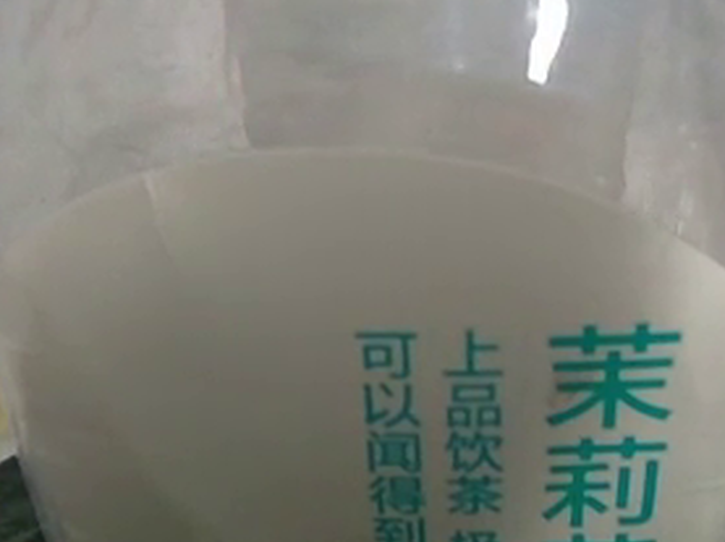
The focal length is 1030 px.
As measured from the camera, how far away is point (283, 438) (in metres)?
0.065

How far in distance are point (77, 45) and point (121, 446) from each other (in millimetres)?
26

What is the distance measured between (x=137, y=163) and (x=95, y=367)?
13 millimetres

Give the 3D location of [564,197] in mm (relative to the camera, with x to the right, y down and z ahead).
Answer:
(11, -4, 55)

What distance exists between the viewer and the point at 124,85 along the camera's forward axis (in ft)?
0.201

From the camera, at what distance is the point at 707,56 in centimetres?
5.9

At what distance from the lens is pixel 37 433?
2.80 inches

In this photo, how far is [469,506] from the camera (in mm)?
67

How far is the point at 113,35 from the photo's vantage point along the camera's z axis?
62 mm

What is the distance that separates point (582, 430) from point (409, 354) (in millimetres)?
12

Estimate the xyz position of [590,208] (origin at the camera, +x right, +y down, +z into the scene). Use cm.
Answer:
(1.3, -0.3, 5.6)

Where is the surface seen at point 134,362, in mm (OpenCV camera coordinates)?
(-14, 6, 64)

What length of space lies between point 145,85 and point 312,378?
2.0 cm

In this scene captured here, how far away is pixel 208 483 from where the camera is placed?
2.66 inches

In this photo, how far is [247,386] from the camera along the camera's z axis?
6.3 centimetres

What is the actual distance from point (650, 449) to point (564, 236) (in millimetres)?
17

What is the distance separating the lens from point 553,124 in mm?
56
